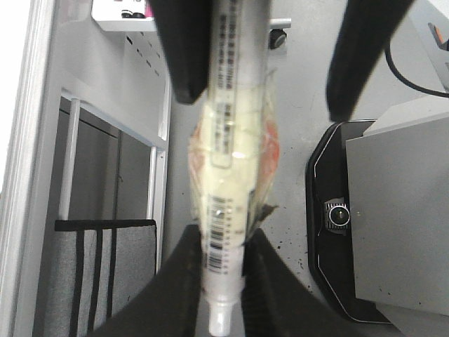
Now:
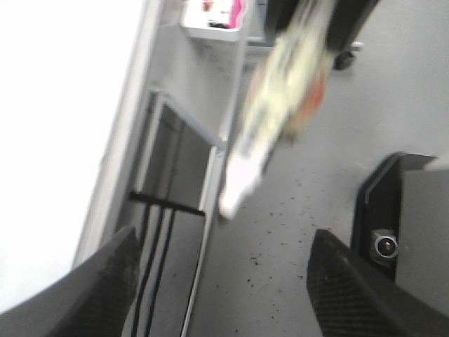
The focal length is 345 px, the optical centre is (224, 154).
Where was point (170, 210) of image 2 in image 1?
[109, 230]
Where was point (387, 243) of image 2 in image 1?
[340, 212]
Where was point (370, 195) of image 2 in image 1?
[317, 168]
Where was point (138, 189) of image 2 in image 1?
[65, 216]
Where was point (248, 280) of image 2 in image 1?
hidden
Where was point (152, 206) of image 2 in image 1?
[85, 232]
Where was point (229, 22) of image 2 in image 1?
[145, 10]
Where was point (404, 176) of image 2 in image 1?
[346, 145]
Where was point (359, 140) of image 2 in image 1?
[300, 115]
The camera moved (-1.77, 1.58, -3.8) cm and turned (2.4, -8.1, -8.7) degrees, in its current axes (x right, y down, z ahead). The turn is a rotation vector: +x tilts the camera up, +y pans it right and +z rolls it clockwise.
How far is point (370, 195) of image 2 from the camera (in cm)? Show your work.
Same point in image 1: (317, 168)
Lens distortion: small
Without the rotation = (317, 168) rotated by (-2.4, 8.1, 8.7) degrees = (367, 202)
Shift in y = 202 - 195 = 7 px, too small to triangulate
Estimated depth: about 91.7 cm
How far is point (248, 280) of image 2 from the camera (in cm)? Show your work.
Same point in image 1: hidden, so can't triangulate
Estimated depth: about 103.6 cm
